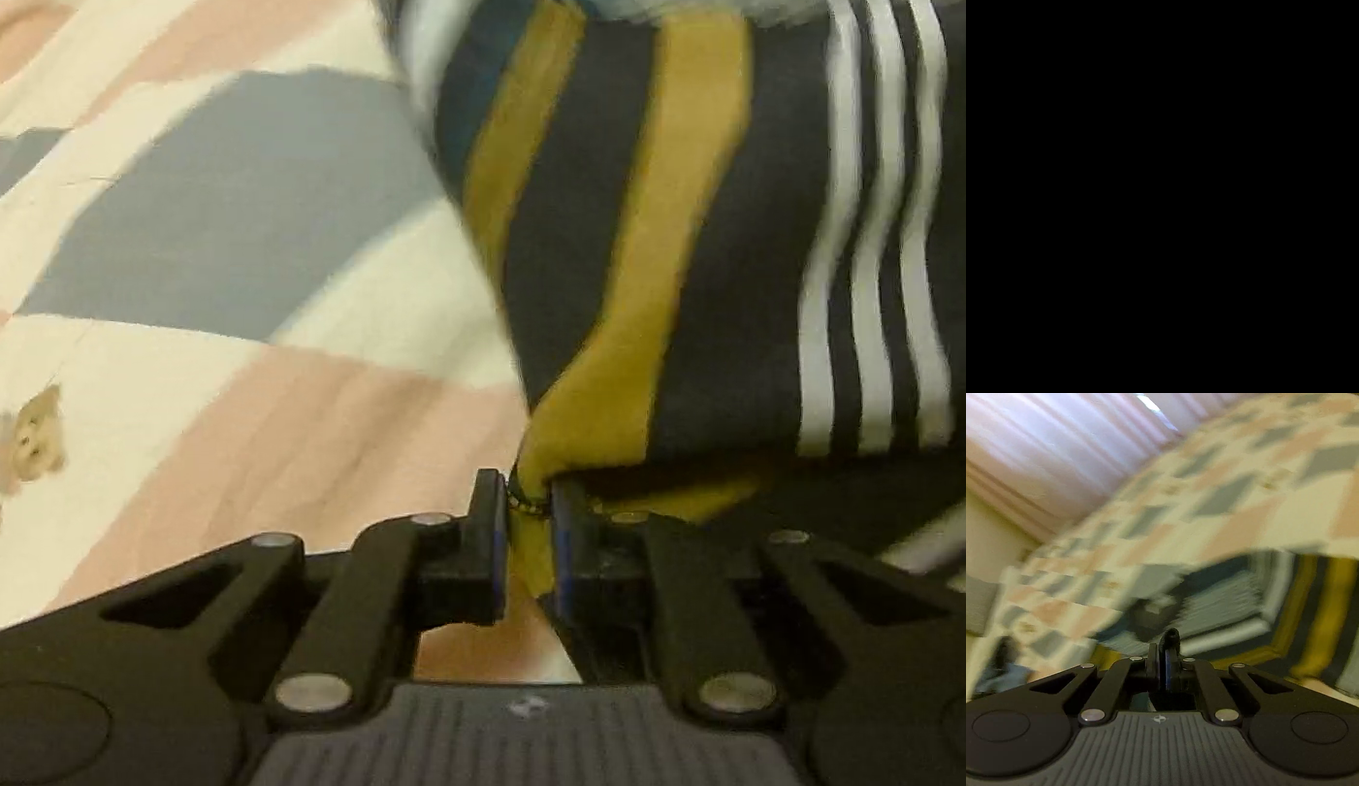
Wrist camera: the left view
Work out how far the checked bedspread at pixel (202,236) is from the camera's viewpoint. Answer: 23.9 cm
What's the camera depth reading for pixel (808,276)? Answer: 16.4 cm
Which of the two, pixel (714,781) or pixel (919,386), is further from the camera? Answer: Pixel (919,386)
